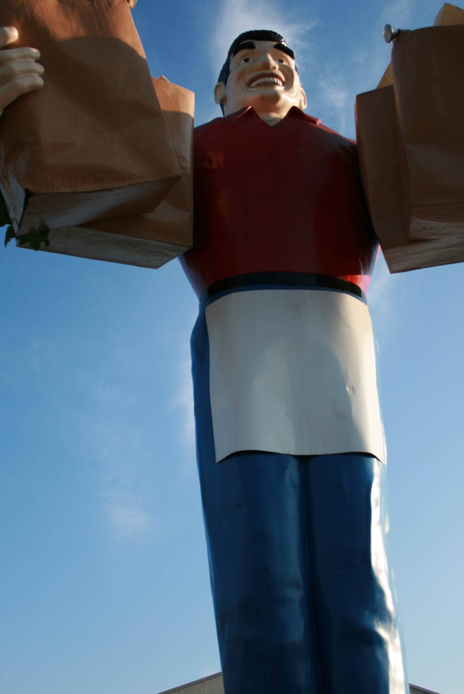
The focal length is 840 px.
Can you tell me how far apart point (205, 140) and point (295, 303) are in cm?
105

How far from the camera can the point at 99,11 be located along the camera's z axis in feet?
11.6

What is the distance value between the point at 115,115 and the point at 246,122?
1025 mm

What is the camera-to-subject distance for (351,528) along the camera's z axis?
3.32 metres

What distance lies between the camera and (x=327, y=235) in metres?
3.94

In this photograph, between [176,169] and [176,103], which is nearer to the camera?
[176,169]

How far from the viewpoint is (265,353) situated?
3.64m

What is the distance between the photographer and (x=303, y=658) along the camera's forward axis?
3064mm

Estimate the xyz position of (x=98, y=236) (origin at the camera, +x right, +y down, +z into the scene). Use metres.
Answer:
(-0.59, -0.49, 3.73)

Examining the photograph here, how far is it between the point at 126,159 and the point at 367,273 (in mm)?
1384

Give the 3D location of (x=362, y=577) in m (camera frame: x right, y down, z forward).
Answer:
(0.50, 0.89, 3.23)

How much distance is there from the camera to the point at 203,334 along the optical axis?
3900 mm

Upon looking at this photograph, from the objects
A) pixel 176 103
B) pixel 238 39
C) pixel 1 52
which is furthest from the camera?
pixel 238 39

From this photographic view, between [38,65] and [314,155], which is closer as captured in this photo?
[38,65]

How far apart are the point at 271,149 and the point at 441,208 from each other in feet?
3.14

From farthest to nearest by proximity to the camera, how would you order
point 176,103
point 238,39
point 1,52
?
point 238,39 → point 176,103 → point 1,52

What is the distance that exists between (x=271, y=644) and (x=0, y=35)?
256 centimetres

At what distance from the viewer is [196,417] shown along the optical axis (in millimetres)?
3763

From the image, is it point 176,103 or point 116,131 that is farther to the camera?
point 176,103

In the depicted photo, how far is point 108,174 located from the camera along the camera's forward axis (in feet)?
10.8

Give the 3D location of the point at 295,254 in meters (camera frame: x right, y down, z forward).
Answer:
(0.29, -0.42, 3.84)

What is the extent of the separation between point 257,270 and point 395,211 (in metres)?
0.69

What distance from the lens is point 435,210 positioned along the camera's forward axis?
3560mm
